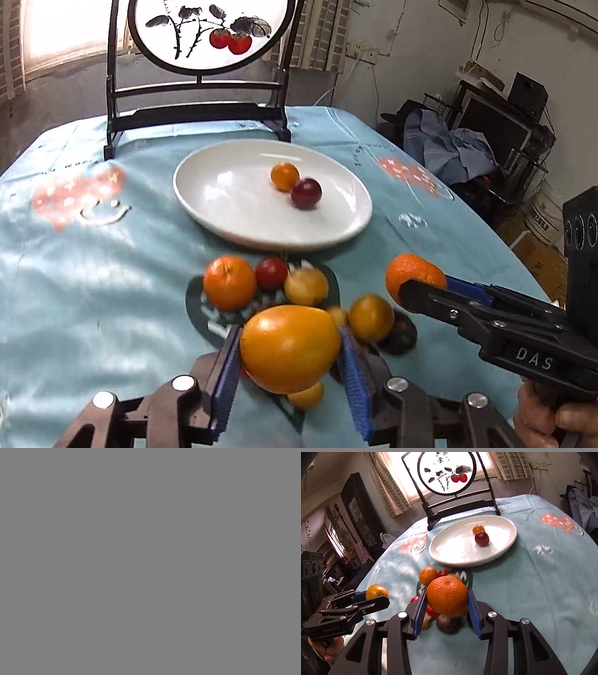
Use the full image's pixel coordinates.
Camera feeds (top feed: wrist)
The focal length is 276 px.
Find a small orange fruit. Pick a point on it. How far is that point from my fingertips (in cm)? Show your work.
Where the fingertips would meet: pixel (288, 333), depth ≈ 13.1 cm
Small orange fruit: pixel (284, 176), depth ≈ 35.1 cm
Ahead = object depth - fingertip depth = 35.1 - 13.1 = 22.0 cm
Right of the fingertips ≈ -0.6 cm
Down from the fingertips ≈ -14.6 cm
Total distance = sqrt(ahead^2 + right^2 + down^2) = sqrt(22.0^2 + (-0.6)^2 + (-14.6)^2) = 26.4 cm
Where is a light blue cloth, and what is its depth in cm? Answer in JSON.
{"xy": [64, 268], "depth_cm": 21.6}
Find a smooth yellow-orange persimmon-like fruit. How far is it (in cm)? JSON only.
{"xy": [289, 346], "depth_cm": 9.7}
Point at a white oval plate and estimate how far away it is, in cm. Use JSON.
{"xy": [218, 200], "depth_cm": 33.1}
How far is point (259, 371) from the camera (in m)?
0.098
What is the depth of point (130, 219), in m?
0.290
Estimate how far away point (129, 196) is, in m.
0.317
